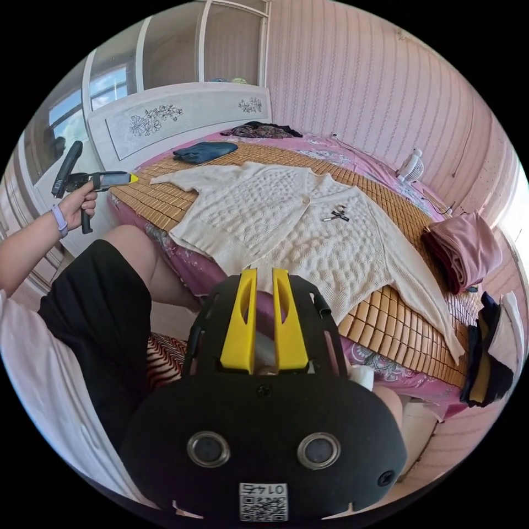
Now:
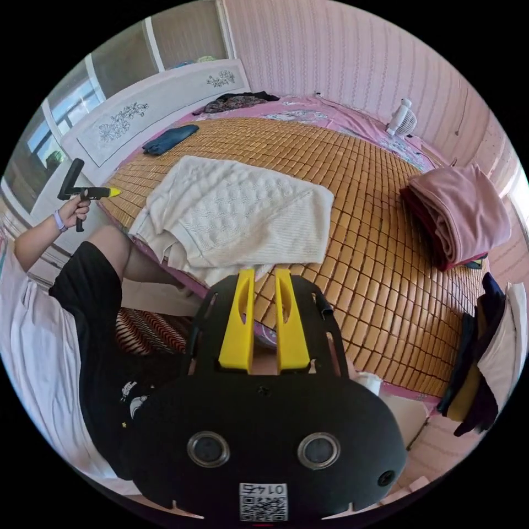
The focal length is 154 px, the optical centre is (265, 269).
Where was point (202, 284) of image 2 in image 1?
hidden
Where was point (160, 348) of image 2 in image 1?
hidden
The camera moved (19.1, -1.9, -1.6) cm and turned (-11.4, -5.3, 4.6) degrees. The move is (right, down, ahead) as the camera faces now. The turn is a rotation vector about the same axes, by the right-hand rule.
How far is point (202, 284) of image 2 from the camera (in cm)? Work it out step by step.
Match in image 1: hidden, so can't triangulate
Depth by eye ≈ 26.2 cm
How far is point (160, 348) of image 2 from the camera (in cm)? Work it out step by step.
Match in image 1: hidden, so can't triangulate
Depth by eye ≈ 27.6 cm
